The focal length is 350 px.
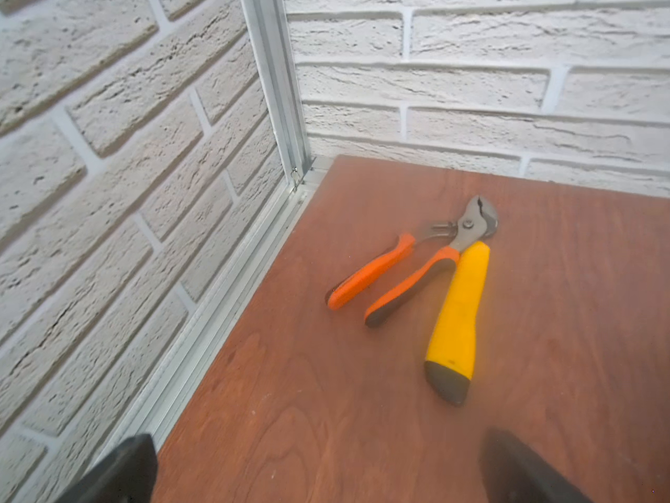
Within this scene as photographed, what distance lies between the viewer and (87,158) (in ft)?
0.830

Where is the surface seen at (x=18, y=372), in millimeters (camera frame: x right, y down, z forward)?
(-223, 80, 240)

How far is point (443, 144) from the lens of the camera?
444mm

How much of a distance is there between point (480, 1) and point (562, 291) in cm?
26.3

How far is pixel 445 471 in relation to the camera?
0.812 ft

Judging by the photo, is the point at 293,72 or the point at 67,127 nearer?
the point at 67,127

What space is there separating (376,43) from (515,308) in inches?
11.80

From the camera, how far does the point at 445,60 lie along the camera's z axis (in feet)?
1.244

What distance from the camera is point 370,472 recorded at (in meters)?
0.253

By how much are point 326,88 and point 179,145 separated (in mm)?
215

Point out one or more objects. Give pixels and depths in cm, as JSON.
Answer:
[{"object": "yellow handle", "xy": [459, 314], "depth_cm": 30.1}, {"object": "table", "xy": [614, 304], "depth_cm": 30.8}]

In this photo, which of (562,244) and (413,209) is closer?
(562,244)

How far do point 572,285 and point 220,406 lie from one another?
325 millimetres

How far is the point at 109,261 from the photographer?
11.36 inches

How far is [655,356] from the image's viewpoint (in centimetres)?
27.8

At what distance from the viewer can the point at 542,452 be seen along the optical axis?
0.811 ft

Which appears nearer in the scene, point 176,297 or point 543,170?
point 176,297

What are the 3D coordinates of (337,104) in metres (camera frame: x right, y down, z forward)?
(0.003, -0.184, 0.467)
